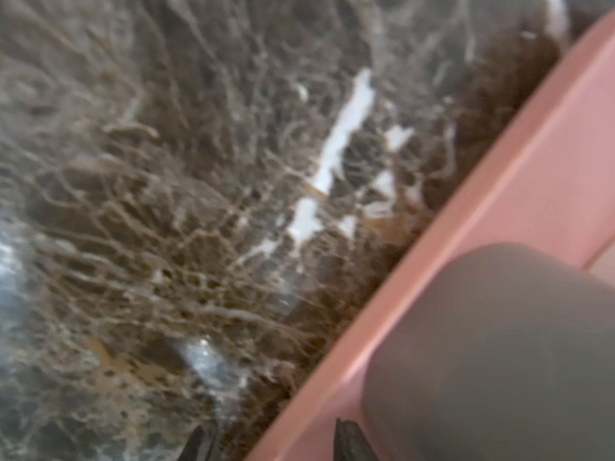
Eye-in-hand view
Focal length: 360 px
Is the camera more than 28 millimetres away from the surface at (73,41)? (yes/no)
Yes
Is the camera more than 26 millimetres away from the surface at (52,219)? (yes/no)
Yes
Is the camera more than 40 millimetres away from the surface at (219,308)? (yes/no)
Yes
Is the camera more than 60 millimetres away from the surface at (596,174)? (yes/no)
Yes
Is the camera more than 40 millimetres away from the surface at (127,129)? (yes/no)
Yes
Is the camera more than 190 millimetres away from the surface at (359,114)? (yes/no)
No
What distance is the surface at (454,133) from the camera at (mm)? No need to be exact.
96
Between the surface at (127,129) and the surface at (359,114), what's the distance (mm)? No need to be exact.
49
